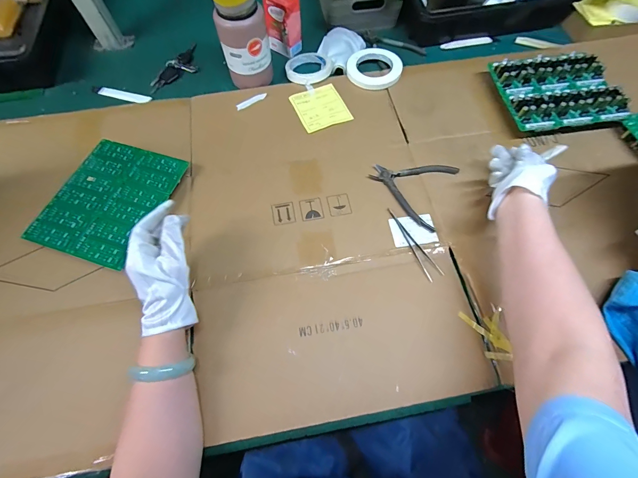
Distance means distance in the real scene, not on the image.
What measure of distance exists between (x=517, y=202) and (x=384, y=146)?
0.253 metres

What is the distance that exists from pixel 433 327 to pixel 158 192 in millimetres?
476

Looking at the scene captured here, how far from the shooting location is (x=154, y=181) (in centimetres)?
51.0

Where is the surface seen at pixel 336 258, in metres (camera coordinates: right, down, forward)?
(0.028, 0.030, 0.473)

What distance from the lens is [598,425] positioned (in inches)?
8.86

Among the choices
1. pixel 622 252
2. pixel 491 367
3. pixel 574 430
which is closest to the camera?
pixel 574 430

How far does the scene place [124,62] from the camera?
71.1 centimetres

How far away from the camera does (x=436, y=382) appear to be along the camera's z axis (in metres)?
0.399

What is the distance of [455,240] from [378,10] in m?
0.547

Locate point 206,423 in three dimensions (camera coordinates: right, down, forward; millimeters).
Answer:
(-138, 228, 375)

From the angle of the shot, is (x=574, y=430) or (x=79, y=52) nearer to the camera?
(x=574, y=430)

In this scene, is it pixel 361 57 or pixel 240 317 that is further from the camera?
pixel 361 57

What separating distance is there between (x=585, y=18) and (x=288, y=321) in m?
0.904

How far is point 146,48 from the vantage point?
2.396 feet

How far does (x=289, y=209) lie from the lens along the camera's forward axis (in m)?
0.509

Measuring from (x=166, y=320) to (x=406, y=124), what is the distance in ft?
1.708

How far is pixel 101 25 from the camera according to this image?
67.5 centimetres

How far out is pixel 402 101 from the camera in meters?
0.604

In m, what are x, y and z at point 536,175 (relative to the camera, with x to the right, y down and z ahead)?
(0.290, -0.084, 0.408)

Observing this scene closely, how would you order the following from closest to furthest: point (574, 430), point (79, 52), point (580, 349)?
point (574, 430) → point (580, 349) → point (79, 52)

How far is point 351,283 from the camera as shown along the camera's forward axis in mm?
456

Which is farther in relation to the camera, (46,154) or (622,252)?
(46,154)

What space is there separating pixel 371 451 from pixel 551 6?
948mm
